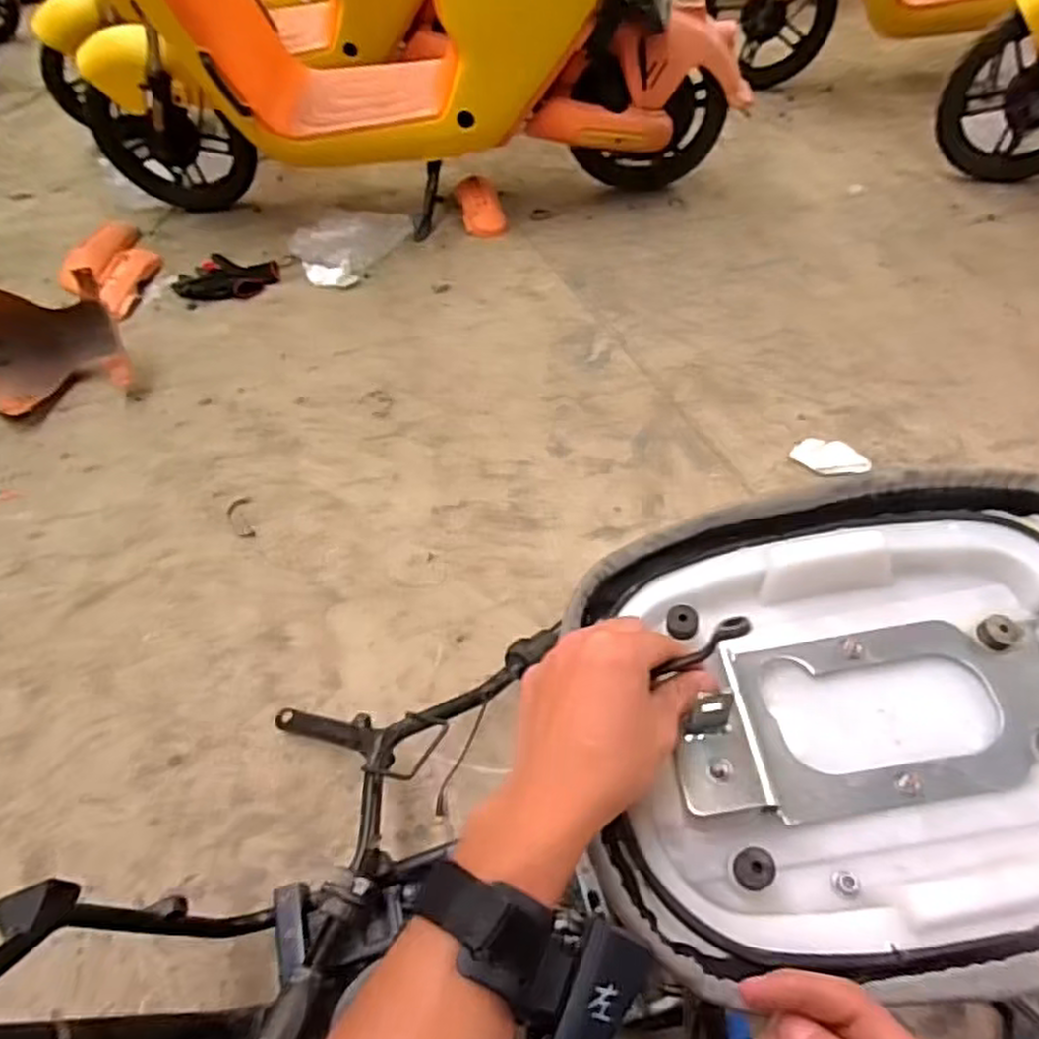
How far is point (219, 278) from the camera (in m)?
1.662
